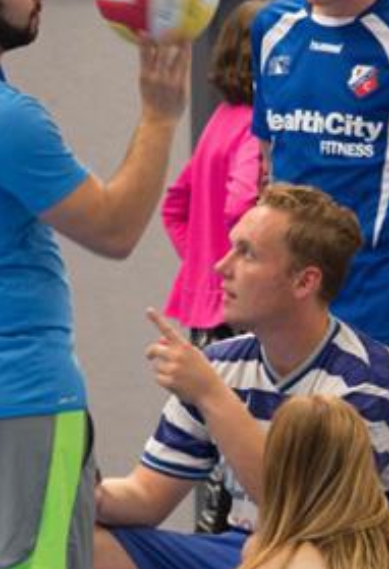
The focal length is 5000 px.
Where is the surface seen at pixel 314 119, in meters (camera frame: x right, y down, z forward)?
(0.30, -0.41, 12.30)

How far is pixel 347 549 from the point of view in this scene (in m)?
10.3

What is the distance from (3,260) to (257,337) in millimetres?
1426

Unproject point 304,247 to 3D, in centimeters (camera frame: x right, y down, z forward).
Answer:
(25, -8, 1141)

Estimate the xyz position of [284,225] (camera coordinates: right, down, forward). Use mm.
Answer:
(205, -135, 11449)

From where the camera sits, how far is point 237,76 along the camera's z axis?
16.5m

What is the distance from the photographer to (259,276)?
11.4m

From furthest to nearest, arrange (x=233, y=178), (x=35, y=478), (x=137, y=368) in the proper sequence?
(x=137, y=368), (x=233, y=178), (x=35, y=478)

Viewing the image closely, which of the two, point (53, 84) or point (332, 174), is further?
point (53, 84)

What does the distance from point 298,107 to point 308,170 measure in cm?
16

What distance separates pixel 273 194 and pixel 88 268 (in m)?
13.5

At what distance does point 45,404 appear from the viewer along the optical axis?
10280 millimetres

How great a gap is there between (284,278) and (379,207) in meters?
0.89

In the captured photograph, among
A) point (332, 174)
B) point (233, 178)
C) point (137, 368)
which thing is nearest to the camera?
point (332, 174)

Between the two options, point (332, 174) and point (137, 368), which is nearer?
point (332, 174)

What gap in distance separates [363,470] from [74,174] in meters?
0.85

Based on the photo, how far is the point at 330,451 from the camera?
10.3 metres

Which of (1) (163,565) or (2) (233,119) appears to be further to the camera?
(2) (233,119)

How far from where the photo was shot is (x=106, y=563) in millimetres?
11483

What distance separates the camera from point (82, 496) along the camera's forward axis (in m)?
10.4

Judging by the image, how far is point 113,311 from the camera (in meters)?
25.0

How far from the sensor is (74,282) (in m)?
25.1

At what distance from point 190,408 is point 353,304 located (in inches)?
25.1
